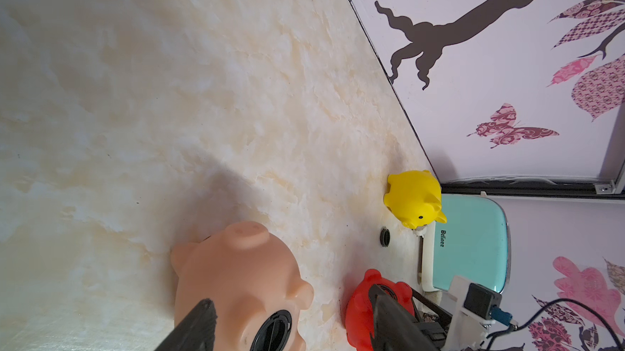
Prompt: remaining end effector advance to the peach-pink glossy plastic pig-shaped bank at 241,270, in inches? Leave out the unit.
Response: 2.4

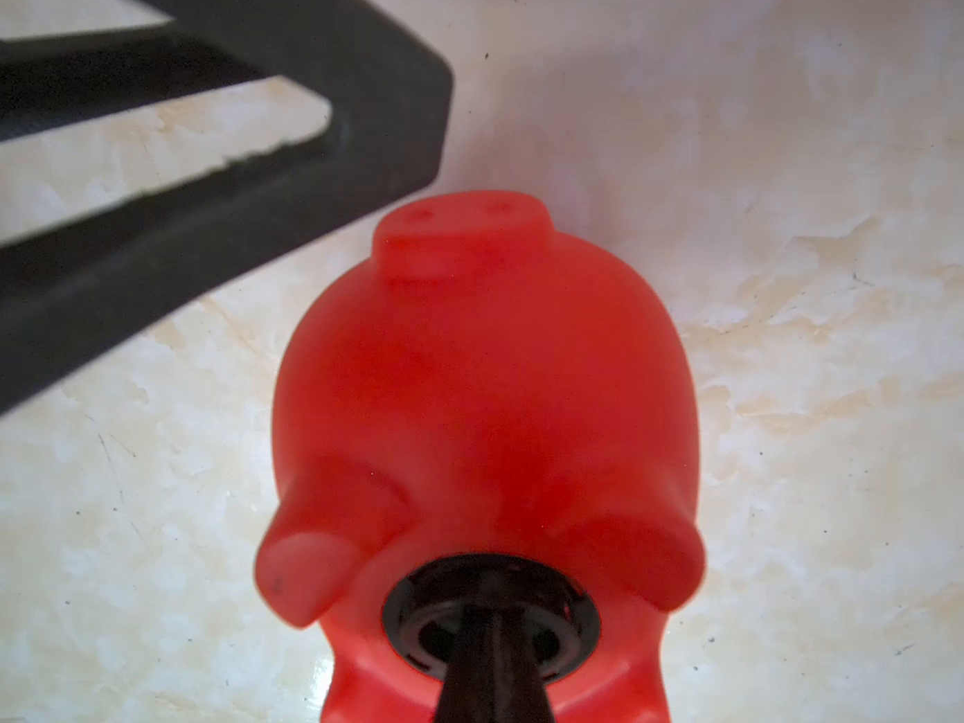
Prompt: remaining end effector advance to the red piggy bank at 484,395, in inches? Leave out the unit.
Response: 0.3

